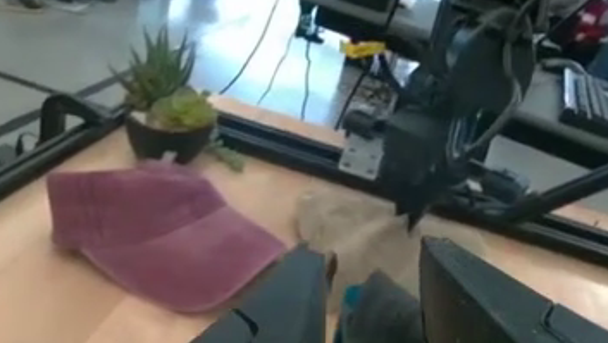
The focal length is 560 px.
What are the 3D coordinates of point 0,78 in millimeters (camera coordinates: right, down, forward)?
(-1508, -464, 2783)

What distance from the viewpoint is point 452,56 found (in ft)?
1.398

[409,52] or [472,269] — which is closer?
[472,269]

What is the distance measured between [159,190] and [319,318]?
411mm

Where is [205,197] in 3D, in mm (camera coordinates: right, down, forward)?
(-87, 23, 501)

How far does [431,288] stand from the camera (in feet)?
0.315

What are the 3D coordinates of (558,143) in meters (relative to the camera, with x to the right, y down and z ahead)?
(0.469, -0.051, 1.009)

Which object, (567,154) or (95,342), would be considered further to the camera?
(567,154)

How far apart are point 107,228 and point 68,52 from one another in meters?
3.198

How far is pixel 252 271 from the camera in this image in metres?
0.462

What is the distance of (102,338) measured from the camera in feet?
1.334

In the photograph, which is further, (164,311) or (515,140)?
(515,140)

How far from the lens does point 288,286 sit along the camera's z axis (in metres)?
0.083

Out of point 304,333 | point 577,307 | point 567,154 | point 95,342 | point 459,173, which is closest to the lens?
point 304,333

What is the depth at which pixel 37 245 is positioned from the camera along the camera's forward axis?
475 mm

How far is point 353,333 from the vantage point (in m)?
0.340

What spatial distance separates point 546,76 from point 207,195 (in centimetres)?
115.0

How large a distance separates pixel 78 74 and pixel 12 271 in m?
2.867

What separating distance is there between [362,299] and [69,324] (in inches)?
8.60

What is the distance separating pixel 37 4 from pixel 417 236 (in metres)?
4.089

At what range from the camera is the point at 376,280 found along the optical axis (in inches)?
13.86

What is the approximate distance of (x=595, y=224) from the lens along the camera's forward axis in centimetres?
77.9

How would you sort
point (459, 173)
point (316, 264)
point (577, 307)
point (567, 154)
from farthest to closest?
point (567, 154), point (577, 307), point (459, 173), point (316, 264)
